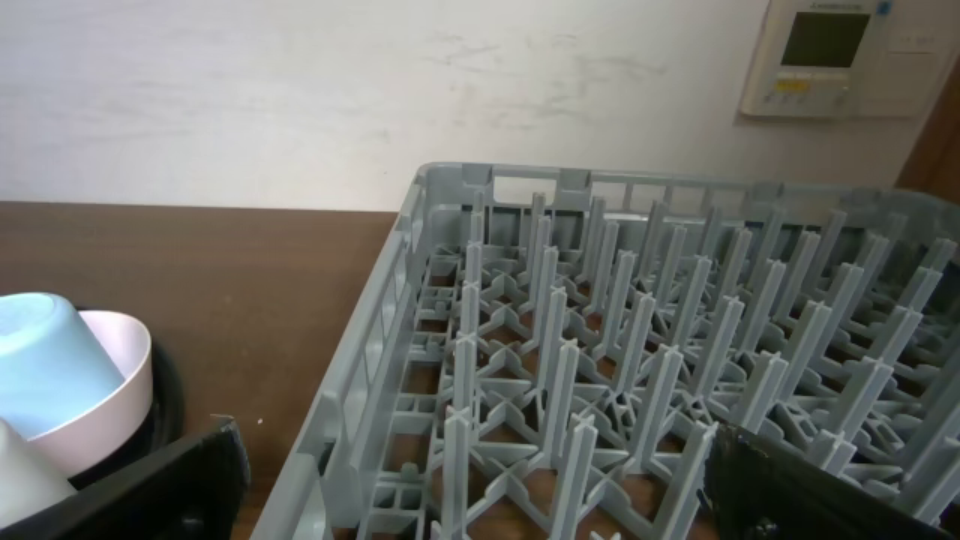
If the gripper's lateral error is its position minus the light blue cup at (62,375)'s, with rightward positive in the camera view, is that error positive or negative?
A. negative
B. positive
B. positive
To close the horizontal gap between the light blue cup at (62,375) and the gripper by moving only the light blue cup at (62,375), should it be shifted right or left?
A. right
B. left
A. right
